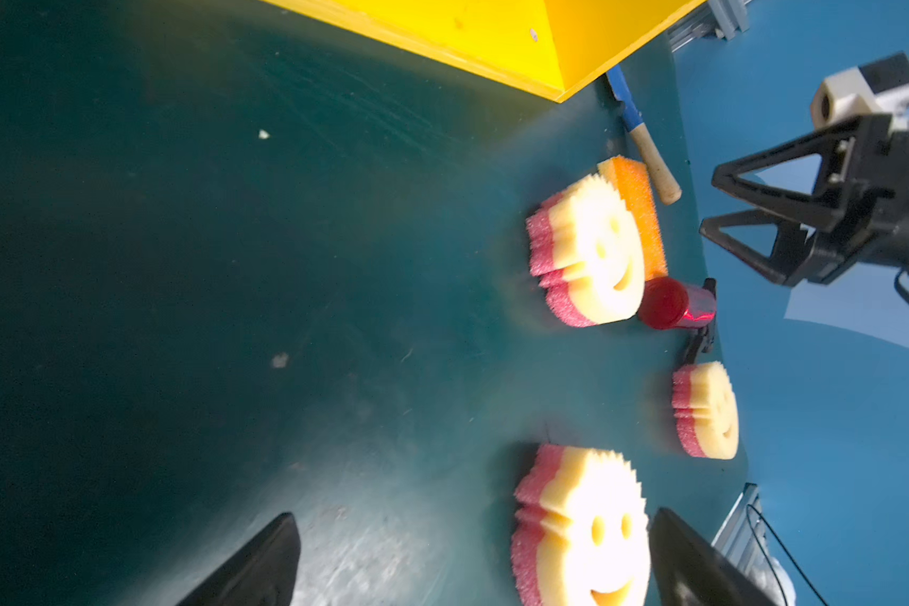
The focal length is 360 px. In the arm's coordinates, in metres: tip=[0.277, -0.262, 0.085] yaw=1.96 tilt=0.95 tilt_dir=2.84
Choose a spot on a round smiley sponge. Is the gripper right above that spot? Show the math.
Round smiley sponge: pixel (578, 549)
Spot straight below the gripper: (346, 486)
Offset right in the image ≈ 0.113 m
Offset up in the image ≈ -0.039 m
Image right, in the arm's axes = (cos(yaw), sin(yaw)) = (cos(1.96), sin(1.96)) = (-0.379, 0.925)
Image up, in the arm's axes = (-sin(yaw), cos(yaw)) = (-0.925, -0.379)
Move = offset right · image right + offset up · image up = 0.113 · (-0.379, 0.925) + (-0.039) · (-0.925, -0.379) = (-0.007, 0.119) m
Goal = tip + move = (0.277, -0.262) + (-0.007, 0.119) = (0.270, -0.143) m
Distance to move = √((-0.007)² + 0.119²) = 0.119 m
Lined up (within 0.02 m)? 0.119 ≥ 0.02, so no
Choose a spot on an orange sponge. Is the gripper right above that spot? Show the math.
Orange sponge: pixel (624, 171)
Spot straight below the gripper: (346, 486)
Offset right in the image ≈ 0.239 m
Offset up in the image ≈ 0.229 m
Image right, in the arm's axes = (cos(yaw), sin(yaw)) = (cos(1.96), sin(1.96)) = (-0.379, 0.925)
Image up, in the arm's axes = (-sin(yaw), cos(yaw)) = (-0.925, -0.379)
Move = offset right · image right + offset up · image up = 0.239 · (-0.379, 0.925) + 0.229 · (-0.925, -0.379) = (-0.302, 0.134) m
Goal = tip + move = (0.277, -0.262) + (-0.302, 0.134) = (-0.025, -0.128) m
Distance to move = √((-0.302)² + 0.134²) = 0.330 m
Lined up (within 0.02 m)? 0.330 ≥ 0.02, so no
